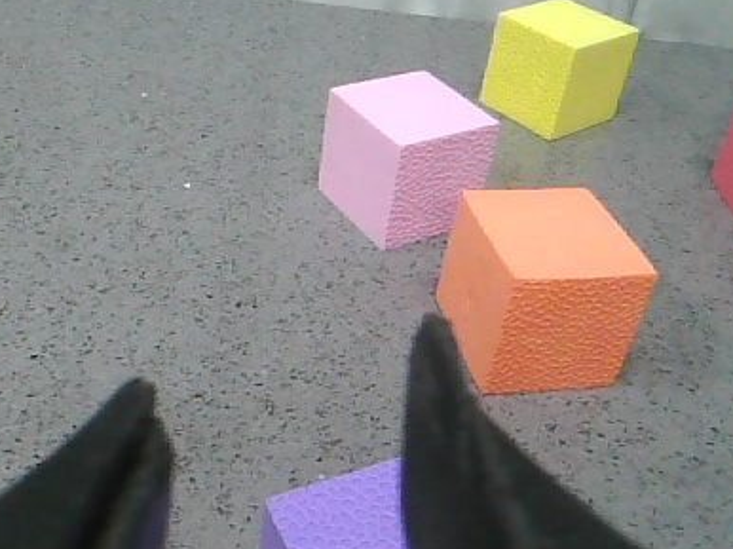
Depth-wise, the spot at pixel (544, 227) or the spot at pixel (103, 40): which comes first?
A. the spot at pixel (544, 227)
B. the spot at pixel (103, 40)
A. the spot at pixel (544, 227)
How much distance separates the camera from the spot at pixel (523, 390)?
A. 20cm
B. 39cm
B. 39cm
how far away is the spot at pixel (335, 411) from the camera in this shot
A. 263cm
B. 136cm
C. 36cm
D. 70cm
C. 36cm
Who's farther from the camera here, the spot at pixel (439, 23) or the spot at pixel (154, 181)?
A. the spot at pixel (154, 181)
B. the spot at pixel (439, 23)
B. the spot at pixel (439, 23)
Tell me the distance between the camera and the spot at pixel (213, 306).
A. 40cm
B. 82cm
A. 40cm
